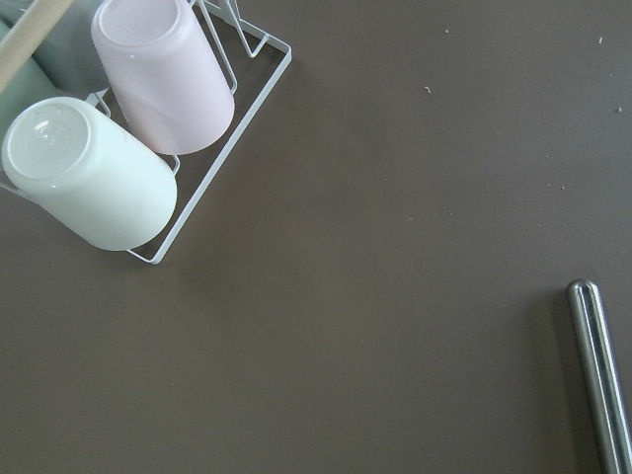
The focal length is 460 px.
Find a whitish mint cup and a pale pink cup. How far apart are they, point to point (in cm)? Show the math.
Whitish mint cup: at (89, 179), depth ≈ 24.2 cm
Pale pink cup: at (168, 74), depth ≈ 26.3 cm
Offset across the image ≈ 7.2 cm
Depth offset = 26.3 - 24.2 = 2.1 cm
Straight-line distance = √(offset across the image² + depth offset²) = √(7.2² + 2.1²) = 7.5 cm
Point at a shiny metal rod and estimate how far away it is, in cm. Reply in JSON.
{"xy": [601, 374], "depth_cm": 36.0}
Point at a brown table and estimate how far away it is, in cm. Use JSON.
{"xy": [395, 248], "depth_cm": 39.5}
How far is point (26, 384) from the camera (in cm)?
37.0
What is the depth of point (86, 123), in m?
0.241
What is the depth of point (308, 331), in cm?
38.1
